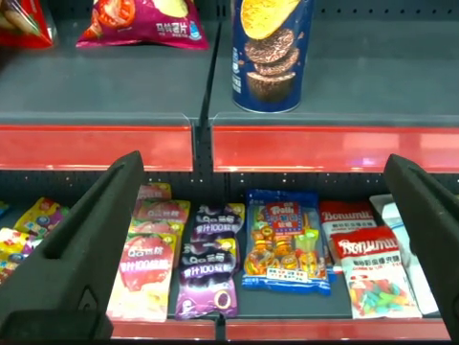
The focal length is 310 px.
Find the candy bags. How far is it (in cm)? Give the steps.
Position in the image: (286, 239)
Edges: (248, 239), (322, 243)
Apparent span = sqrt((322 - 248)^2 + (243 - 239)^2) = 74 px
Physical span ≈ 14.9 cm
Distance = focal length * physical span / apparent span = 310 * 14.9 / 74 = 62.4 cm
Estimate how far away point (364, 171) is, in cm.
26.7
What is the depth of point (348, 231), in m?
0.642
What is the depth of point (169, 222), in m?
0.658
